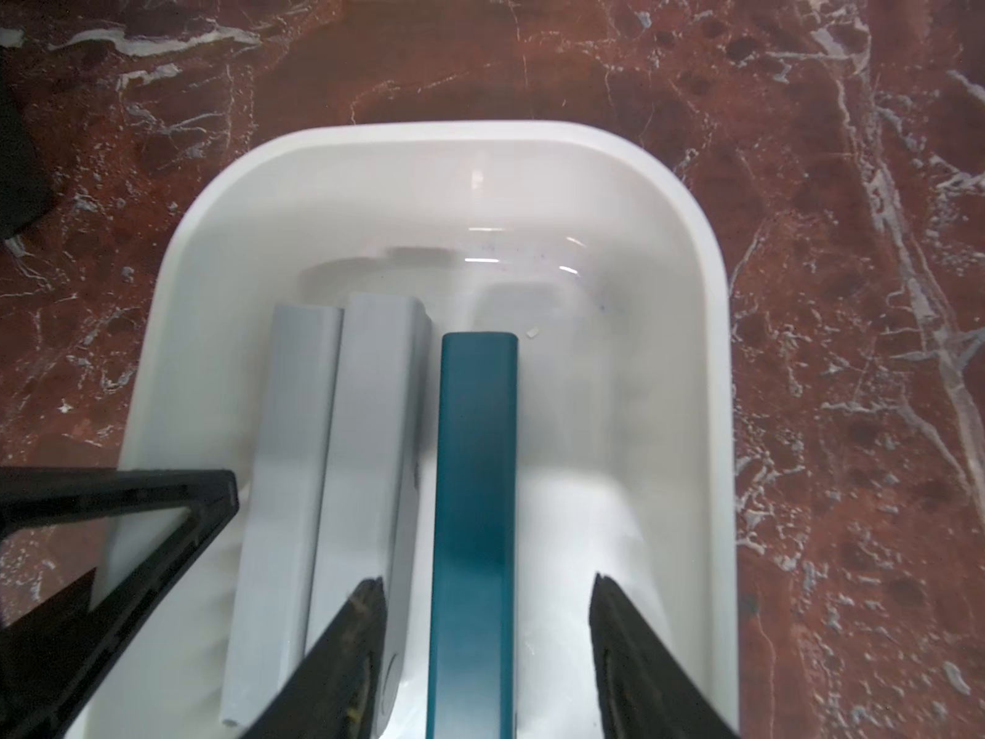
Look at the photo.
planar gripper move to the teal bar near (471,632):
Left by 0.5 centimeters, down by 4.0 centimeters
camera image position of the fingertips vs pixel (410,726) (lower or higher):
Higher
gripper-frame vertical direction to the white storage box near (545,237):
Up
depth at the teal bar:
13.0 centimeters
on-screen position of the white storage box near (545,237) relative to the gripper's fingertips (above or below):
Above
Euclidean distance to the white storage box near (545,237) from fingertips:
13.4 centimeters
